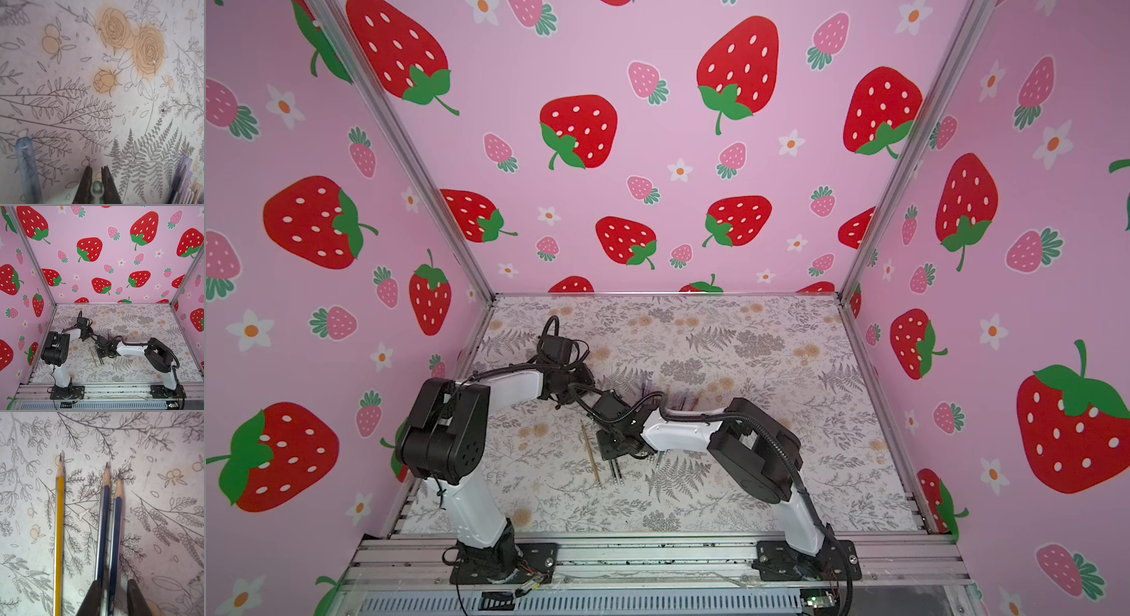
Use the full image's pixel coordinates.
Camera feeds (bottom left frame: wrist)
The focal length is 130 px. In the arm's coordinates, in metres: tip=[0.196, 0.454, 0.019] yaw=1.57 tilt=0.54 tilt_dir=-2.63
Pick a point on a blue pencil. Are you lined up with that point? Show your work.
Blue pencil: pixel (116, 533)
Where the gripper would land: (115, 586)
Error right in the picture ≈ 0.001 m
Error up in the picture ≈ 0.039 m
Picture right, in the arm's axes = (cos(yaw), sin(yaw)) = (cos(1.57), sin(1.57)) = (0.001, 1.000)
Picture up, in the arm's axes = (-sin(yaw), cos(yaw)) = (-1.000, 0.001)
Move = error right × picture right + error up × picture up = 0.001 × (0.001, 1.000) + 0.039 × (-1.000, 0.001) = (-0.039, 0.001) m
Target = tip + move = (0.196, 0.454) + (-0.039, 0.001) = (0.157, 0.455) m
Distance to move = √((-0.039)² + 0.001²) = 0.039 m
Lined up (within 0.02 m)? 0.039 ≥ 0.02, so no
